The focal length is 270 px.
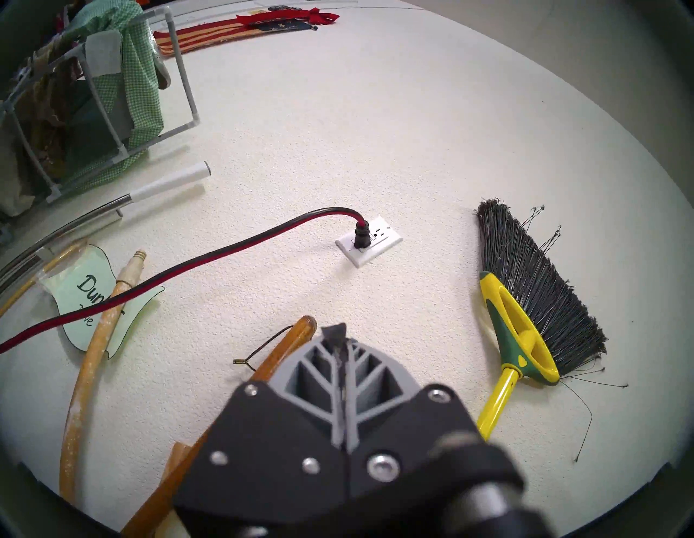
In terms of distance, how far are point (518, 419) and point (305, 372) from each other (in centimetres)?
42.7

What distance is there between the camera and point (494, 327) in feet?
1.307

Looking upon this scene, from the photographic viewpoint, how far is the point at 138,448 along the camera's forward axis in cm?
28.3

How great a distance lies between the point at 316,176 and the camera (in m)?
0.562

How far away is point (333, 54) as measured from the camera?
92.4 centimetres

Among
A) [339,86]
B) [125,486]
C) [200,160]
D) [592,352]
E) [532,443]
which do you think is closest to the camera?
[125,486]

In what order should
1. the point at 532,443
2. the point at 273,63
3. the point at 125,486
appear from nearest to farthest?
the point at 125,486, the point at 532,443, the point at 273,63

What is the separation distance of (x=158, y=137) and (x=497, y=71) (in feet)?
4.771

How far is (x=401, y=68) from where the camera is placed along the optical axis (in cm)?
92.0

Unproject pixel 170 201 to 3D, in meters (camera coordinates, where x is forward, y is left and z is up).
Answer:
(0.488, 0.344, 0.131)

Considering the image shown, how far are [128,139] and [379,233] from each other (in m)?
0.569

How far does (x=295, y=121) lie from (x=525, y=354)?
2.332ft

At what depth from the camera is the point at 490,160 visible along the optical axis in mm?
671

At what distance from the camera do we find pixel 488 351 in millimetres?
405

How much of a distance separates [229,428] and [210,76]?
104.6 centimetres

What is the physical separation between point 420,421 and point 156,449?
0.399 m

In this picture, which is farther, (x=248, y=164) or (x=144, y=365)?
(x=248, y=164)

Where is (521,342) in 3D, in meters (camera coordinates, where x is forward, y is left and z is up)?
(0.372, -0.271, -0.115)

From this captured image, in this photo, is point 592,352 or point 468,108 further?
point 468,108

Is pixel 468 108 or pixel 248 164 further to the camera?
pixel 468 108

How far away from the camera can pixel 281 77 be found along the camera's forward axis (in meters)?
0.783

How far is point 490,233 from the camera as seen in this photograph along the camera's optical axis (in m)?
0.511

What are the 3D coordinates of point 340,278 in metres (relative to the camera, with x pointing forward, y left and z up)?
(0.445, 0.005, -0.018)
